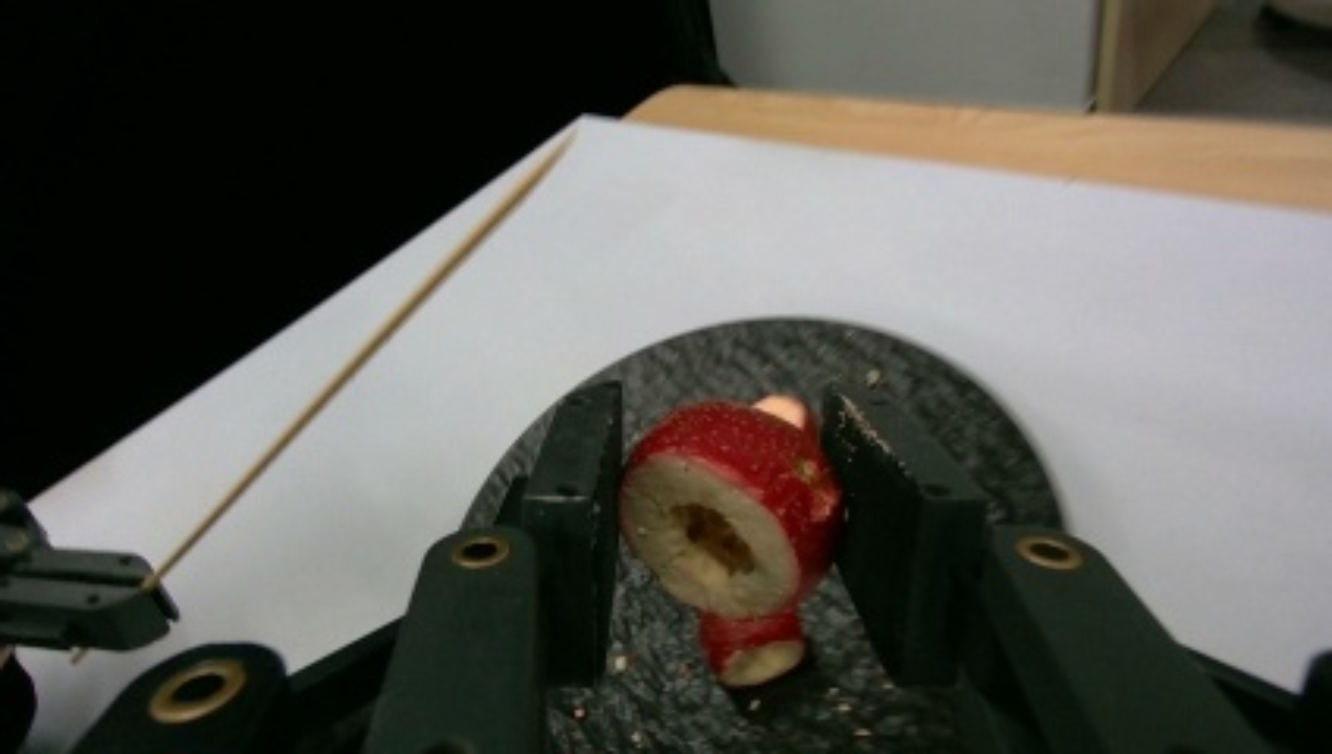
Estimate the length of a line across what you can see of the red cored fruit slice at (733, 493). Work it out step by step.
Actual size ≈ 2.9 cm
Edge pixels: (697, 605), (761, 411)
Size in pixels = sqrt((761 - 697)^2 + (605 - 411)^2) = 204 px
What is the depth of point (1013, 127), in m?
0.404
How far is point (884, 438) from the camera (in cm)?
8.2
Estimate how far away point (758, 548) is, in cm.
8.8
